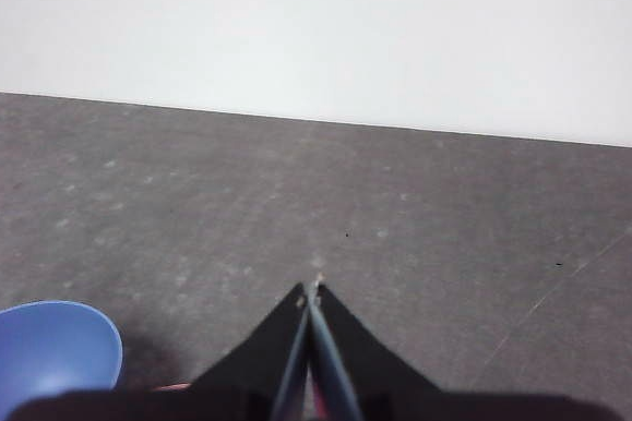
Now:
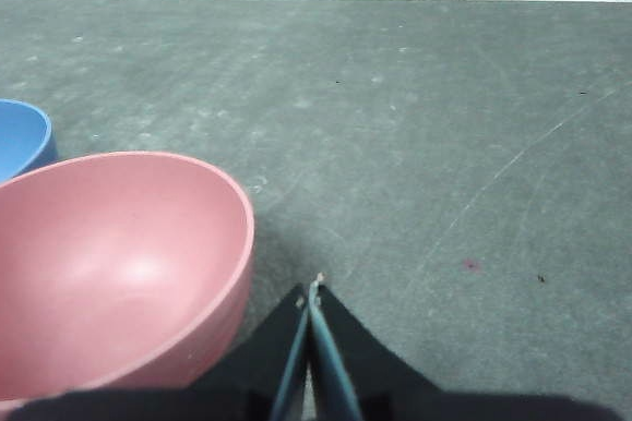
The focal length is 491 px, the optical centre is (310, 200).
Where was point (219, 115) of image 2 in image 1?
[246, 273]
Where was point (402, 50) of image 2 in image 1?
[403, 197]
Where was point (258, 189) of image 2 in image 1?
hidden
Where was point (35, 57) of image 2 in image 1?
[73, 186]
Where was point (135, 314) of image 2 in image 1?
out of view
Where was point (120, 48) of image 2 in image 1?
[151, 179]
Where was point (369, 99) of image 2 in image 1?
[376, 260]
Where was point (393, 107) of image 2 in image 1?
[397, 271]
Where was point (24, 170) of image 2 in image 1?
hidden
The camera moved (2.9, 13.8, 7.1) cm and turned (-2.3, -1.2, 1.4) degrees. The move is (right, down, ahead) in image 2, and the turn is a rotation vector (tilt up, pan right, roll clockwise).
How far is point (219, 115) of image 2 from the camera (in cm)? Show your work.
Match in image 1: (246, 273)
Lens distortion: small
Without the rotation = (246, 273) rotated by (2.3, 1.2, -1.4) degrees = (258, 254)
Disparity in y = 254 - 115 = 139 px
Pixels from centre = 254 - 200 = 54 px
Depth = (focal length * move down - pixels from centre * move ahead) / disparity = (491 * 13.8 - 54 * 7.1) / 139 = (6775.8 - 383.4) / 139 = 6392.4 / 139 = 46.0 cm
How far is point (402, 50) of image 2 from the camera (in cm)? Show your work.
Match in image 1: (403, 197)
Lens distortion: small
Without the rotation = (403, 197) rotated by (2.3, 1.2, -1.4) degrees = (413, 175)
Disparity in y = 175 - 50 = 125 px
Pixels from centre = 175 - 200 = -25 px
Depth = (focal length * move down - pixels from centre * move ahead) / disparity = (491 * 13.8 - (-25) * 7.1) / 125 = (6775.8 - (-177.5)) / 125 = 6953.3 / 125 = 55.6 cm
